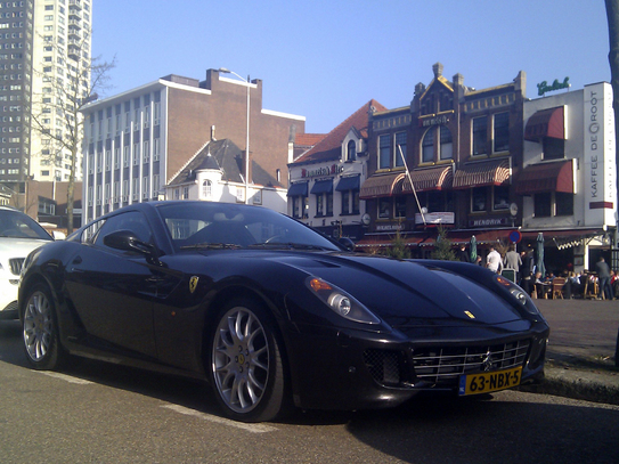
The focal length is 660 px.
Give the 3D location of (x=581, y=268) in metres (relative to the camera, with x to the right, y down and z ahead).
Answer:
(12.84, 1.72, 31.59)

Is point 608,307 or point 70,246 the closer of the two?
point 70,246

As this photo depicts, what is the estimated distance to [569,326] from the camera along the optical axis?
1051cm

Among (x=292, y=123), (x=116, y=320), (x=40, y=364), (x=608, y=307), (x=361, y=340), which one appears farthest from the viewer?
(x=292, y=123)

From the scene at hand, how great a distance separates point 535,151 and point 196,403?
1271 inches

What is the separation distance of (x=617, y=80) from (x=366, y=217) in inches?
1442

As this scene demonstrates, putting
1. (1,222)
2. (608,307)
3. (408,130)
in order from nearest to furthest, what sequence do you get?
1. (1,222)
2. (608,307)
3. (408,130)

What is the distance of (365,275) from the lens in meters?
4.16

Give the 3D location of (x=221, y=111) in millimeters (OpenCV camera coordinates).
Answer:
(-8587, -11819, 64833)

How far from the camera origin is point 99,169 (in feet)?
232

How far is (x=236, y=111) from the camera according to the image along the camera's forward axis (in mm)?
65859

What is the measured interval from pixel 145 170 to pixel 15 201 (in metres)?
13.9

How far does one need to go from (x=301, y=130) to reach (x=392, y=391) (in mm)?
70503

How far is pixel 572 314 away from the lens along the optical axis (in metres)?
14.3

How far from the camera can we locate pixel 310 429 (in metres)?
3.79

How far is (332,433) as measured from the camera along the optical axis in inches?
146

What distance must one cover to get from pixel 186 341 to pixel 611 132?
3183cm

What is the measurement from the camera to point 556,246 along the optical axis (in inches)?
1277

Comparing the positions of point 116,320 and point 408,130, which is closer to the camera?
point 116,320

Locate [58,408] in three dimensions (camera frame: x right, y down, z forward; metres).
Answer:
(-1.67, 1.17, 4.39)

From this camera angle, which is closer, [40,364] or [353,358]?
[353,358]

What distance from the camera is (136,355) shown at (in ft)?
15.6

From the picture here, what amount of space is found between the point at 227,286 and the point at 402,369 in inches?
47.4
